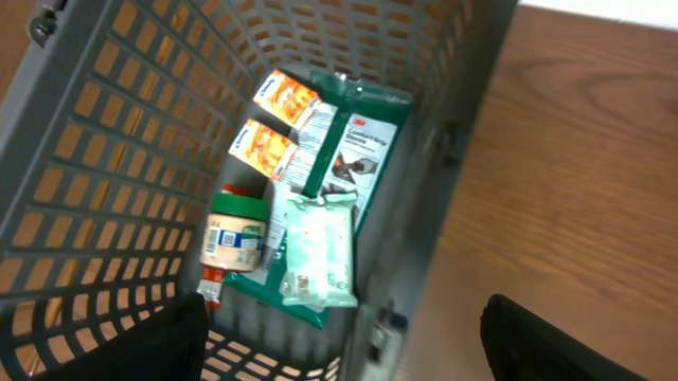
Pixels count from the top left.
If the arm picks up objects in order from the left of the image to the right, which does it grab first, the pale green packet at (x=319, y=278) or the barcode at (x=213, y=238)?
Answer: the barcode
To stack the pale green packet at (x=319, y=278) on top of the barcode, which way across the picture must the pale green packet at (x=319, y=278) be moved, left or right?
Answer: left
